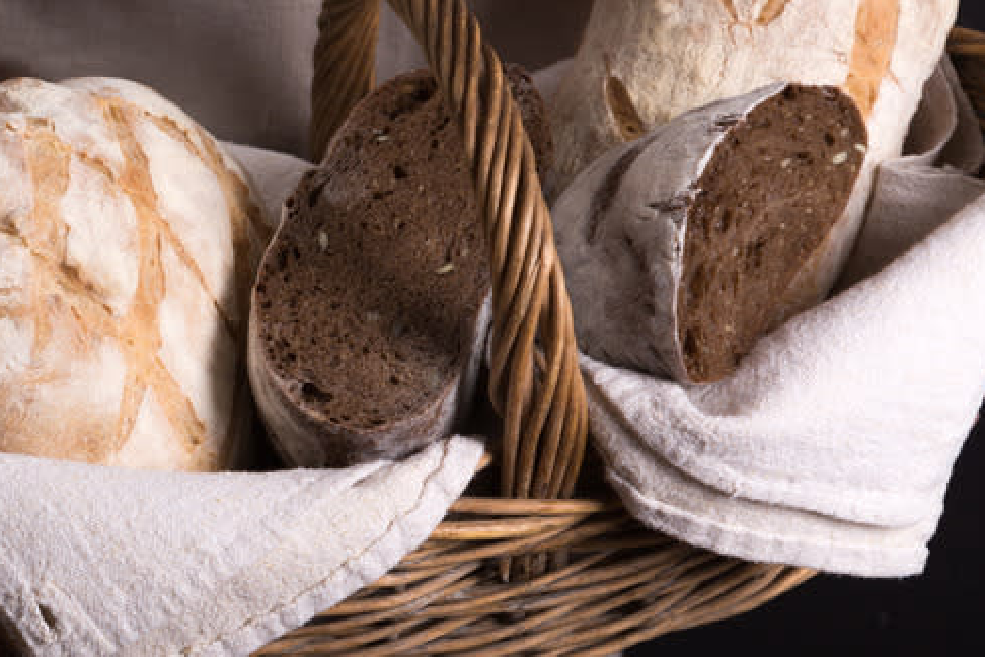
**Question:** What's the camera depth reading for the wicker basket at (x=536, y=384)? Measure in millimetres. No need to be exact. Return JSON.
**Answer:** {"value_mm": 536}

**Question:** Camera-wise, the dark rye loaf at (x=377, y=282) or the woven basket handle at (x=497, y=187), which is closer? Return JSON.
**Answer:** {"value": "woven basket handle"}

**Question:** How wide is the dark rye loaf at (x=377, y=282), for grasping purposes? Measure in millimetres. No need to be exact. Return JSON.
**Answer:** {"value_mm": 87}

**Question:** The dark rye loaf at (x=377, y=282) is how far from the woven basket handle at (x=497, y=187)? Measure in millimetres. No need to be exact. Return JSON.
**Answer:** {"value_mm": 105}

